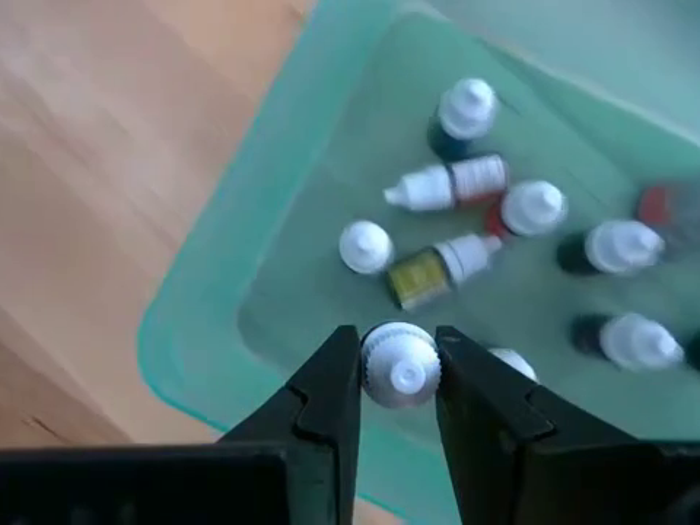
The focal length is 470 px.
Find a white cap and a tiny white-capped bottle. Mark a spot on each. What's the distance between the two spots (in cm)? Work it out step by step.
White cap: pixel (533, 201), depth ~ 16.5 cm
Tiny white-capped bottle: pixel (423, 276), depth ~ 18.7 cm
Offset in the image plane ~ 4.4 cm
Depth offset = 18.7 - 16.5 = 2.2 cm
Total distance = sqrt(offset in the image plane**2 + depth offset**2) = sqrt(4.4**2 + 2.2**2) = 4.9 cm
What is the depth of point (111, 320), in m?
0.200
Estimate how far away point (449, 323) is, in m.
0.201
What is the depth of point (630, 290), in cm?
20.2
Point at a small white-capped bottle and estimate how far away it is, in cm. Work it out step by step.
Pixel: (397, 347)
Opposite edges: (401, 323), (401, 407)
Size in pixels = 407 - 323 = 84 px
True size ~ 1.6 cm
Depth = focal length * true size / size in pixels = 470 * 1.6 / 84 = 9.0 cm
